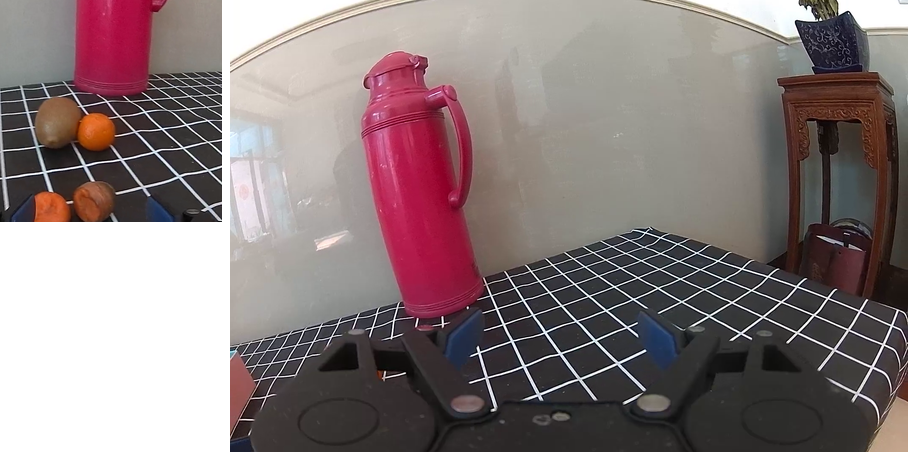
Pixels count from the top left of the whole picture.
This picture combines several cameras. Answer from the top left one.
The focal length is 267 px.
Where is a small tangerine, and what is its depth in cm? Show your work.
Pixel: (96, 132)
Edges: (91, 151), (101, 113)
Size in the image = √((101 - 91)² + (151 - 113)²) = 39 px
Physical size ≈ 3.9 cm
Distance = focal length × physical size / size in the image = 267 × 3.9 / 39 = 26.7 cm
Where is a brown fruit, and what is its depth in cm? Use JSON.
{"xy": [94, 202], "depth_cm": 17.6}
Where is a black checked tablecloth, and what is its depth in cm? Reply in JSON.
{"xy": [216, 138], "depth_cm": 30.8}
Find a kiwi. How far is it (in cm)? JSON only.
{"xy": [57, 122], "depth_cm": 26.1}
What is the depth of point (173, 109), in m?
0.38
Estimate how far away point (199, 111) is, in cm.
37.9
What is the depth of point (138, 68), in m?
0.42
